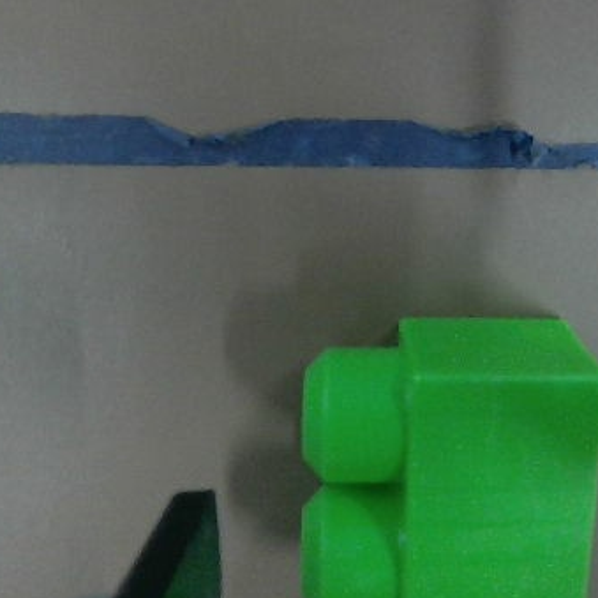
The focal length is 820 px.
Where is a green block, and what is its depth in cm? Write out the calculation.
Position in the image: (455, 440)
Endpoints: (320, 477), (597, 477)
Span in the image = 597 - 320 = 277 px
Actual span ≈ 5.3 cm
Depth = focal length · actual span / span in the image = 820 · 5.3 / 277 = 15.7 cm
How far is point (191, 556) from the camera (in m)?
0.128
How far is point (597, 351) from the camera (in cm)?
18.7
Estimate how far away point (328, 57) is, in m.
0.166
